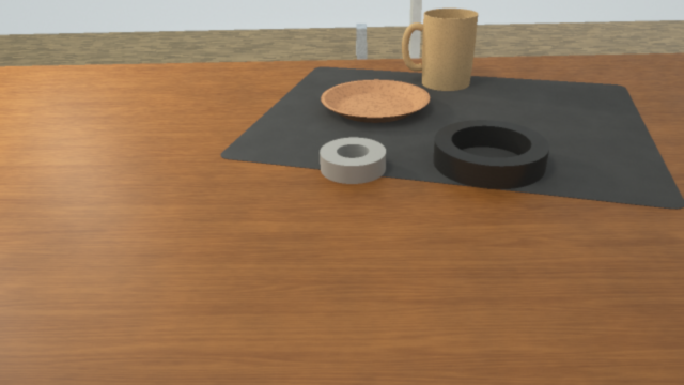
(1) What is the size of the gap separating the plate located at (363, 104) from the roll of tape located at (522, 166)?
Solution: About 0.068 m
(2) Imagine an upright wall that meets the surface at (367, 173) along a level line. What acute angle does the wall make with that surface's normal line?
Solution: About 90 deg
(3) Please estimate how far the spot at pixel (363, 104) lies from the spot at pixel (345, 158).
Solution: About 0.189 m
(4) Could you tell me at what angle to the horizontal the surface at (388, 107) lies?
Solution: About 0 deg
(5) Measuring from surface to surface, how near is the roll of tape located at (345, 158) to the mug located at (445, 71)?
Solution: About 0.223 m
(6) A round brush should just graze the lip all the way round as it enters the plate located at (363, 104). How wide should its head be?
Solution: About 0.127 m
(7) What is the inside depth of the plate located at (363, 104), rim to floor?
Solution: About 0.011 m
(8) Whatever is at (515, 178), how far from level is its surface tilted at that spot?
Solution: About 90 deg
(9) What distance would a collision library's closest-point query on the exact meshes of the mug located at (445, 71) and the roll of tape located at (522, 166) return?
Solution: About 0.162 m
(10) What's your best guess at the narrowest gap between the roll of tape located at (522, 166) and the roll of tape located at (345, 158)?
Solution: About 0.049 m
